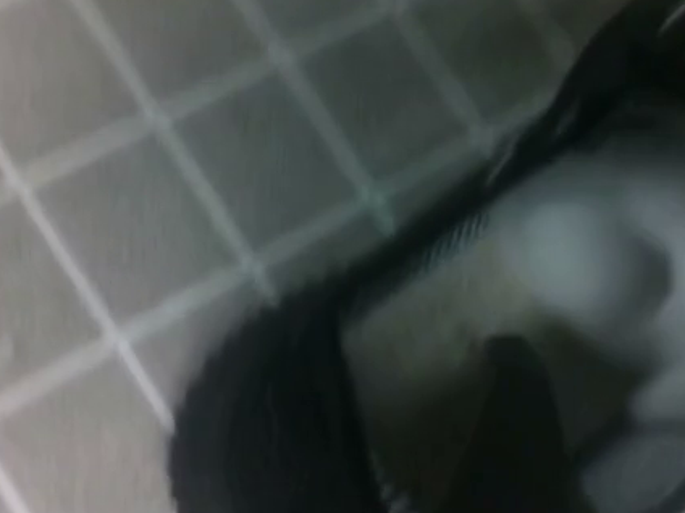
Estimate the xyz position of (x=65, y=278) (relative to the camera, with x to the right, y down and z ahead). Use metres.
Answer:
(-0.070, 0.005, 0.251)

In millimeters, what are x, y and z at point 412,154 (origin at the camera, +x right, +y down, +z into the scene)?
(20, -29, 277)

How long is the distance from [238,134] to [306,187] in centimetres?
2.4

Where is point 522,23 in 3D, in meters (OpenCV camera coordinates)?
(0.055, -0.071, 0.293)

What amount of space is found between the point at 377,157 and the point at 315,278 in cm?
4.0

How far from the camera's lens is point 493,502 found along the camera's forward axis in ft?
0.260

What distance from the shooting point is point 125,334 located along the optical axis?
251 millimetres

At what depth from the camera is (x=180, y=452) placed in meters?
0.247

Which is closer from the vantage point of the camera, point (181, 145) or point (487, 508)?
point (487, 508)

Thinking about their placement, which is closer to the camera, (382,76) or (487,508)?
(487,508)

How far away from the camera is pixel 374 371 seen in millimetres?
259

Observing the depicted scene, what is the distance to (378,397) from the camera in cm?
25.8

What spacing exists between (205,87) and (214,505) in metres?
0.111

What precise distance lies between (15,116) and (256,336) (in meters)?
0.085

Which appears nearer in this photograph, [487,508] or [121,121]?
[487,508]

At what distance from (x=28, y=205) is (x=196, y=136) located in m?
0.047

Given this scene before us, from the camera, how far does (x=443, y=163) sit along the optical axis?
27.8 centimetres

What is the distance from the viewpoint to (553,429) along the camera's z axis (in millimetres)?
92

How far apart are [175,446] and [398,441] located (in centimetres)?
5.7

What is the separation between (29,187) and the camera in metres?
0.253

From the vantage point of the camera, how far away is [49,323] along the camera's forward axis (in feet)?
0.813
